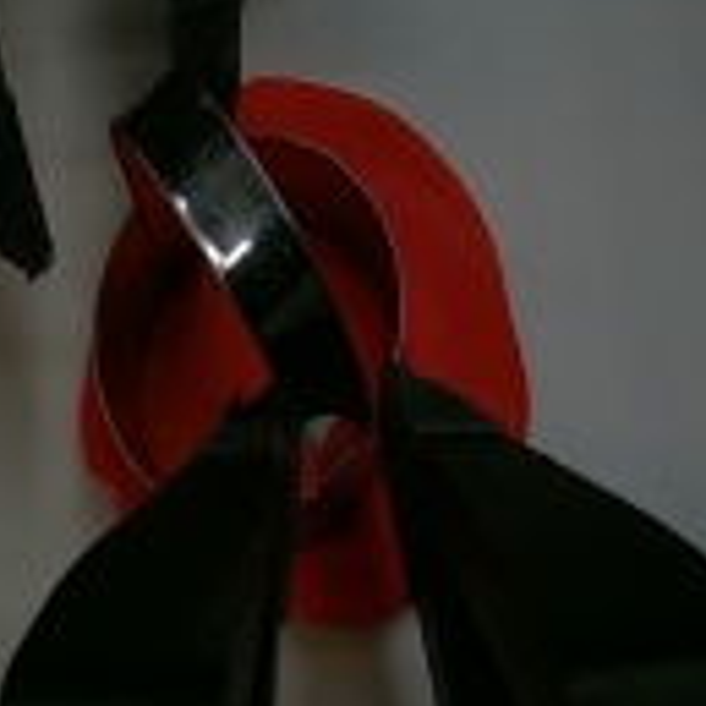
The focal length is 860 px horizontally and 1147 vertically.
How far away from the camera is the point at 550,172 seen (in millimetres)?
190

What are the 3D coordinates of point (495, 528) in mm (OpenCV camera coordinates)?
(16, 14, 96)

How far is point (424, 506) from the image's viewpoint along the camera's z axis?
0.116 meters

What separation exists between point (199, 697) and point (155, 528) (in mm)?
29

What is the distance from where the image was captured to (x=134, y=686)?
0.072m

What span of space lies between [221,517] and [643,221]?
121 millimetres

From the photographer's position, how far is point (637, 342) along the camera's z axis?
18.0cm

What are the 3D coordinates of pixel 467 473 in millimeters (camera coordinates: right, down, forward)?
(14, 11, 109)

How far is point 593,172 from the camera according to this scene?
19.0 cm

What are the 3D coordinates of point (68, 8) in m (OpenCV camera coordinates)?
(-0.071, -0.064, 0.207)

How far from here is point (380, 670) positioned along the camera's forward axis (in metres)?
0.164

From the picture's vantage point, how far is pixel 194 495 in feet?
0.346

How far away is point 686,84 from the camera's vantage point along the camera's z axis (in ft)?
0.640

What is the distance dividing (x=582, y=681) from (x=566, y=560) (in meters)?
0.017

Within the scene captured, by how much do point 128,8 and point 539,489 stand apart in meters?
0.148

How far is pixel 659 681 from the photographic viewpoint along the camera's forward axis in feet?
0.243
